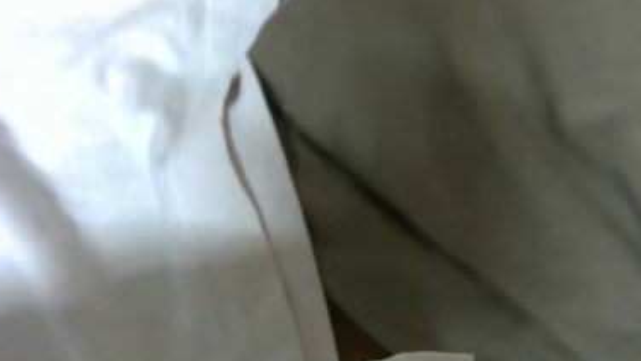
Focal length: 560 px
Can you tell me which is farther away, the grey-khaki garment located at (633, 171) or the white T-shirt located at (34, 171)?
Answer: white T-shirt
Work out how far the surface at (246, 344) is from the camera's viewpoint. Answer in meters. A rough figure will do.
Answer: 0.17
Tell me the distance between the camera and the surface at (230, 286). Answer in meters. A rough figure will do.
Answer: 0.18
How far into the scene is the surface at (358, 317), counting from the camera (meters)? A rough figure will do.
Answer: 0.17
